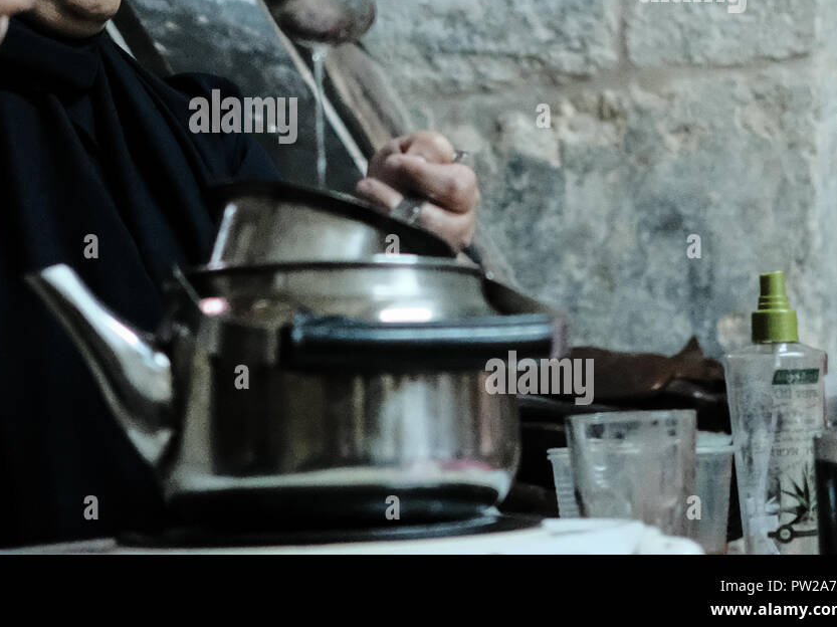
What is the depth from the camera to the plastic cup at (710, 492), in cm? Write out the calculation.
Edge pixels: (713, 432), (705, 552)
Real size across the line of sight ~ 8.0 cm
Size in pixels = sqrt((713 - 705)**2 + (552 - 432)**2) = 120 px
Focal length ~ 1290 px
Distance = focal length * real size / size in pixels = 1290 * 8.0 / 120 = 86.0 cm
